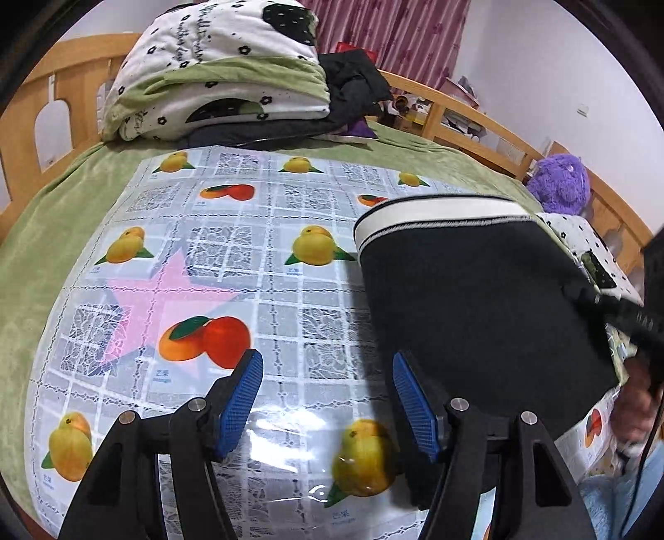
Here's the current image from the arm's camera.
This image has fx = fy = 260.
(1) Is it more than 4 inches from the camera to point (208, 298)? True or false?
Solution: true
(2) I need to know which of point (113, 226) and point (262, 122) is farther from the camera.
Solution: point (262, 122)
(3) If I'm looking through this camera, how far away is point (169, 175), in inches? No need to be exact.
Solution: 14 inches
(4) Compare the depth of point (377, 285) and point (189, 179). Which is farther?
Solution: point (189, 179)
